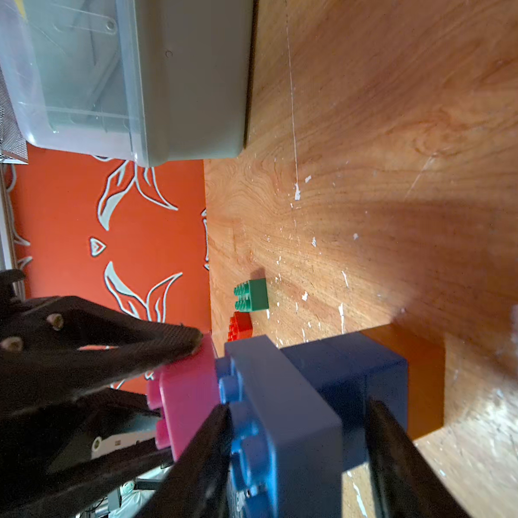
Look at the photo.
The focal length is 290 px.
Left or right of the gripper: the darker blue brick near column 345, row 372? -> right
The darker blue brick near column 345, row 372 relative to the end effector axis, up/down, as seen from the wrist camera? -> up by 0.4 inches
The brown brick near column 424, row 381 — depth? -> around 4.3 inches
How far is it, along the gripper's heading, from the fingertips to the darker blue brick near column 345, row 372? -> around 0.4 inches
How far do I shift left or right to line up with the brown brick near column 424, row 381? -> right by 1.9 inches
